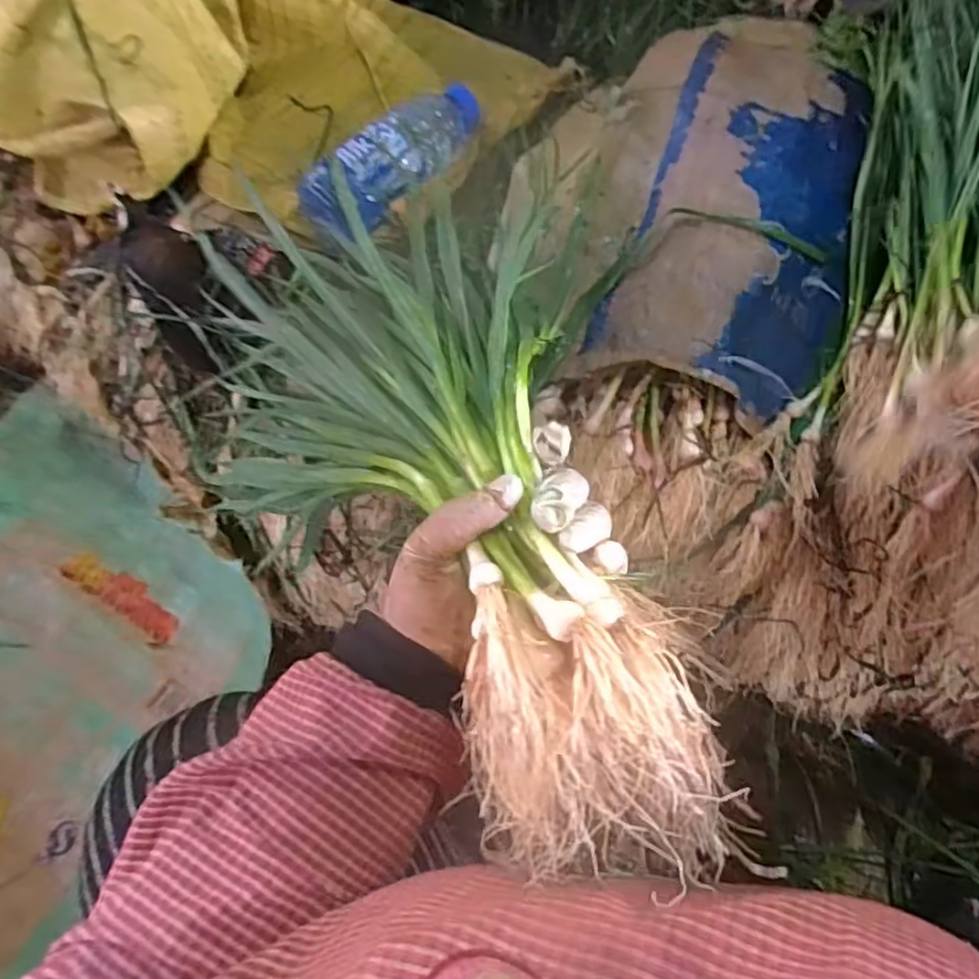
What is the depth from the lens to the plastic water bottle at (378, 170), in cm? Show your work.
Opposite edges: (309, 221), (474, 94)
True span across the view ≈ 20.8 cm
Apparent span = √((474 − 309)² + (221 − 94)²) = 208 px
Focal length ≈ 690 px
Distance from the camera = focal length × true span ÷ apparent span = 690 × 20.8 ÷ 208 = 69.0 cm
